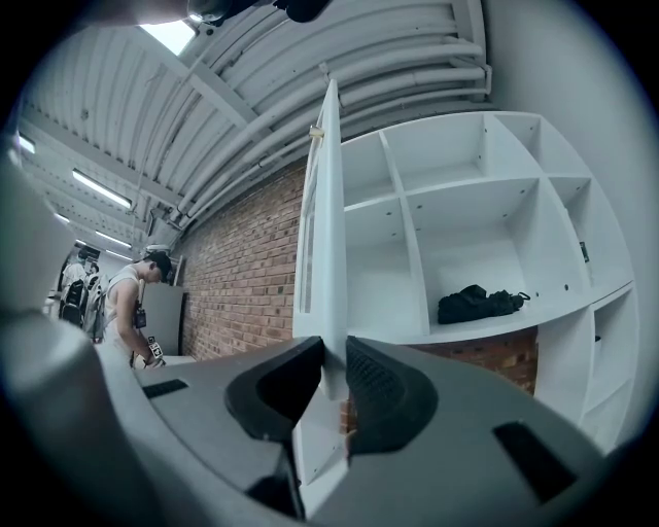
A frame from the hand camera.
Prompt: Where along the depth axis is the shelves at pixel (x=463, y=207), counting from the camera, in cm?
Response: 34 cm

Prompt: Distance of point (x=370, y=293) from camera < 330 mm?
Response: nope

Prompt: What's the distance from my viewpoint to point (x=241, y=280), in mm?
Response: 1026 mm

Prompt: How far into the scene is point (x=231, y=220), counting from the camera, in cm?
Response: 140 cm

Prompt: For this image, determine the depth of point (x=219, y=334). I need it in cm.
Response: 100 cm

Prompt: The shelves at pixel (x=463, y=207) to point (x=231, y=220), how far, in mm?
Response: 1776 mm

